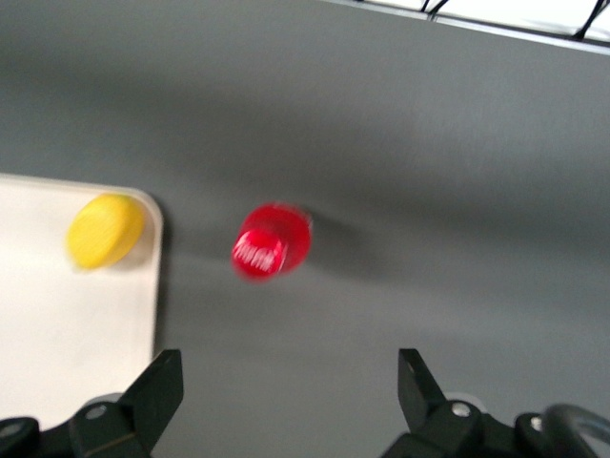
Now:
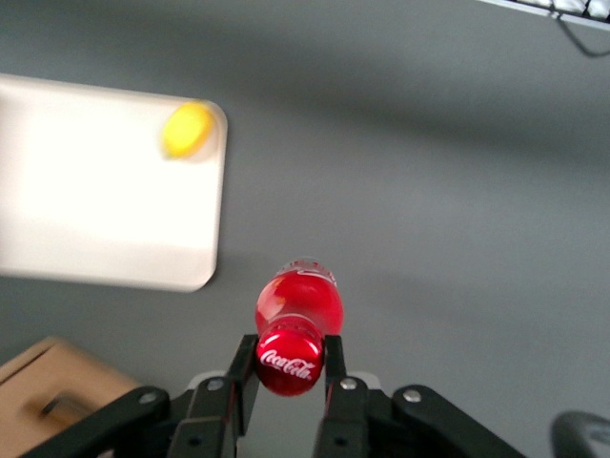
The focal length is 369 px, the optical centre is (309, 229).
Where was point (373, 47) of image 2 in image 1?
[371, 109]
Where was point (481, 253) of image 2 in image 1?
[539, 400]
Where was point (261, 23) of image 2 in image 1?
[212, 81]
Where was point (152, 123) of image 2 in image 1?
[63, 219]
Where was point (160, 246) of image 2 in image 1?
[71, 388]
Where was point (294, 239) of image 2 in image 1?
[259, 379]
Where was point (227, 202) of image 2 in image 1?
[165, 327]
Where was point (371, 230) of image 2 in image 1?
[372, 367]
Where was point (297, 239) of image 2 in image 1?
[265, 379]
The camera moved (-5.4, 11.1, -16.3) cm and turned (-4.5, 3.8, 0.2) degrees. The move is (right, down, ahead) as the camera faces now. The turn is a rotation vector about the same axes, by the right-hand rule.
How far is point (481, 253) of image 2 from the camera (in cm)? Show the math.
Match in image 1: (539, 400)
Lens distortion: small
Without the rotation = (539, 400) rotated by (4.5, -3.8, -0.2) degrees = (500, 360)
Parallax in y = 360 − 253 = 107 px
Pixels from centre = 360 − 229 = 131 px
Depth = (focal length × move down − pixels from centre × move ahead) ÷ parallax = (369 × 11.1 − 131 × (-16.3)) ÷ 107 = (4095.9 − (-2135.3)) ÷ 107 = 6231.2 ÷ 107 = 58.2 cm
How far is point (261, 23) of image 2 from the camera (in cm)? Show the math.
Match in image 1: (212, 81)
Lens distortion: small
Without the rotation = (212, 81) rotated by (4.5, -3.8, -0.2) degrees = (181, 43)
Parallax in x = 181 − 261 = -80 px
Pixels from centre = 181 − 309 = -128 px
Depth = (focal length × move right − pixels from centre × move ahead) ÷ parallax = (369 × (-5.4) − (-128) × (-16.3)) ÷ (-80) = (-1992.6 − 2086.4) ÷ (-80) = -4079 ÷ (-80) = 51.0 cm
